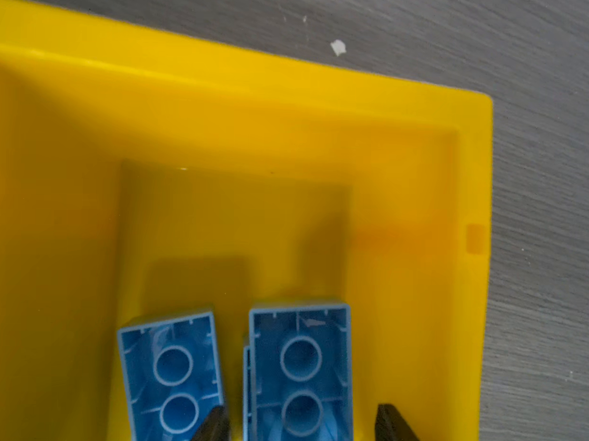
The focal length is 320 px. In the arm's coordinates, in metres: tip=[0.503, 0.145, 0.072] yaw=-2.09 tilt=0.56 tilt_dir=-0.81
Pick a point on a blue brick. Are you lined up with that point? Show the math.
Blue brick: pixel (300, 360)
Where the gripper would land: (300, 412)
Gap right in the picture: about 0.000 m
Gap up in the picture: about 0.014 m
Picture right, in the arm's axes = (cos(yaw), sin(yaw)) = (cos(-2.09), sin(-2.09)) = (-0.496, -0.868)
Picture up, in the arm's axes = (-sin(yaw), cos(yaw)) = (0.868, -0.496)
Move = gap right * picture right + gap up * picture up = 0.000 * (-0.496, -0.868) + 0.014 * (0.868, -0.496) = (0.012, -0.007) m
Goal = tip + move = (0.503, 0.145) + (0.012, -0.007) = (0.515, 0.138) m
Length of the move = sqrt(0.012^2 + (-0.007)^2) = 0.014 m
Lined up (within 0.02 m)? 0.014 < 0.02, so yes
